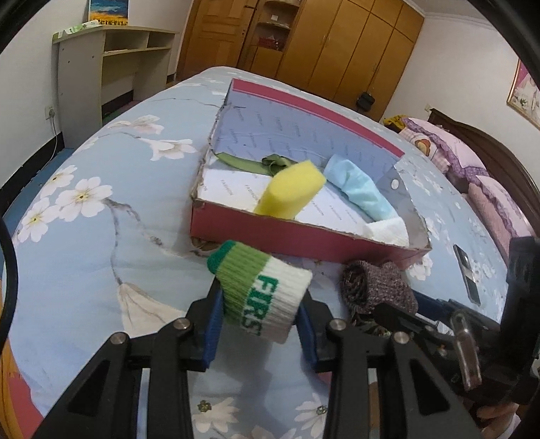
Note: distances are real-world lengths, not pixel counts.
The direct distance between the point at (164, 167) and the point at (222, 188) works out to 0.070 meters.
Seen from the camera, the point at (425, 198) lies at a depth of 0.513 meters.
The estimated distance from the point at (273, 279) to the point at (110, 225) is 0.143 meters.
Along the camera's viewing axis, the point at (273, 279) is 0.103 meters out.
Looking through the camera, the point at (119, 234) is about 0.144 meters away.
